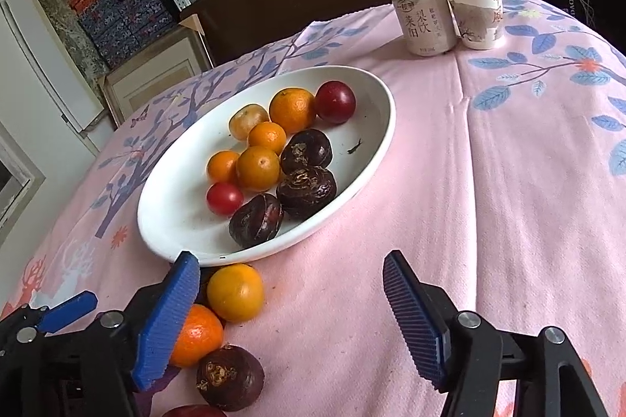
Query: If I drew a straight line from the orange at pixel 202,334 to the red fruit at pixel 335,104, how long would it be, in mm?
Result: 210 mm.
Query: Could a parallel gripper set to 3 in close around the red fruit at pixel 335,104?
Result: Yes.
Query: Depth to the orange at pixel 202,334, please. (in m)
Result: 0.164 m.
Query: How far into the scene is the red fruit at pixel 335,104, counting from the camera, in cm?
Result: 27.6 cm.
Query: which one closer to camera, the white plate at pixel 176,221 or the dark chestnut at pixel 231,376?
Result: The dark chestnut.
